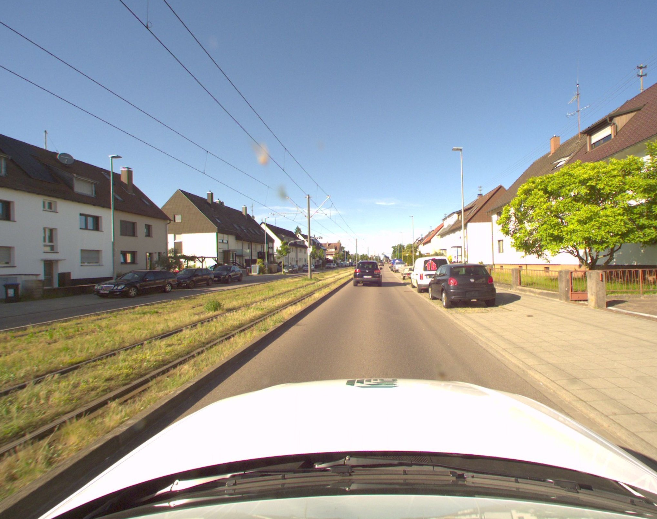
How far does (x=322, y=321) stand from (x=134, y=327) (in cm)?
455

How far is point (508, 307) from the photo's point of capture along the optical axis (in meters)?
9.16

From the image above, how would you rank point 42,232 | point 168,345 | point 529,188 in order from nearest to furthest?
point 168,345
point 529,188
point 42,232

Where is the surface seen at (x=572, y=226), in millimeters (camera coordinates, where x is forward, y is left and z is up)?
(9553, -8189, 1093)

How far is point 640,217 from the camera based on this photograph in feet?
29.3

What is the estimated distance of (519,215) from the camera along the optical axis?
11.8 metres

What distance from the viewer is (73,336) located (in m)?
7.99

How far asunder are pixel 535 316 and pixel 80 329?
38.0 feet

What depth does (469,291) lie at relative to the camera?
31.0 ft

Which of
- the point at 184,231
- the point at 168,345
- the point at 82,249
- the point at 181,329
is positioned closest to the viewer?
the point at 168,345

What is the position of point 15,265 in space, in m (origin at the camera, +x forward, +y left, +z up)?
(22.76, 19.62, -0.41)

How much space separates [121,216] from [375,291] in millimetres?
26016

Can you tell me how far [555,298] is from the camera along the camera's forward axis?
31.6ft

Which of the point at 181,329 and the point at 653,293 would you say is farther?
the point at 653,293

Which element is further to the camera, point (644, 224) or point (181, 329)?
point (644, 224)

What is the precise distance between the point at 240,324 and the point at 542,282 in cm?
1229

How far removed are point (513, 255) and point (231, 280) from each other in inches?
990

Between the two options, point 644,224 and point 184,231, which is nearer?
point 644,224

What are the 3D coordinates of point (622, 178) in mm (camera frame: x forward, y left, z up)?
(9045, -9566, 2606)

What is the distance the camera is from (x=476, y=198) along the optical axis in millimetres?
46998

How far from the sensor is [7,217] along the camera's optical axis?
22.9 metres

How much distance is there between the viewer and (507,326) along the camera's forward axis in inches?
261

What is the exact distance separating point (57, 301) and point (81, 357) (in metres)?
15.5
